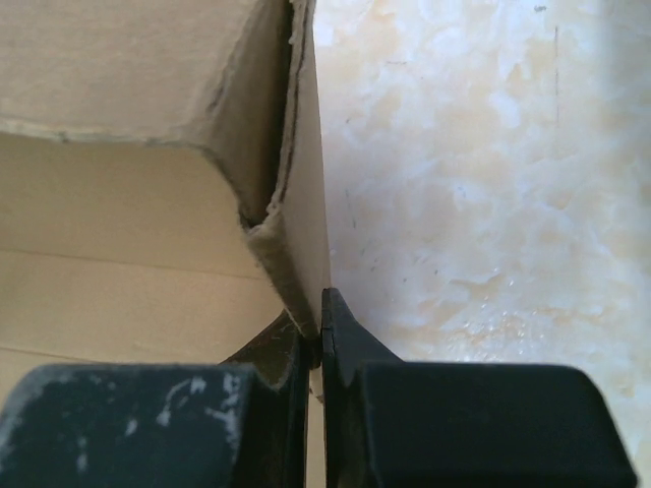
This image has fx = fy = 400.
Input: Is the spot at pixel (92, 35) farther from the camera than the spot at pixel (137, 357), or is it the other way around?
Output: spot at pixel (137, 357)
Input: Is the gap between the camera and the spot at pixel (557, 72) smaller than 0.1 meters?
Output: No
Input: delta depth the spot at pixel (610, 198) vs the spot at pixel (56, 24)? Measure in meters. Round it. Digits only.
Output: 0.14
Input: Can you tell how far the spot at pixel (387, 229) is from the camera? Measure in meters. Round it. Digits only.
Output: 0.23
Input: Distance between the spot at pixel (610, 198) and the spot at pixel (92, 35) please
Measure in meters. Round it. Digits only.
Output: 0.25
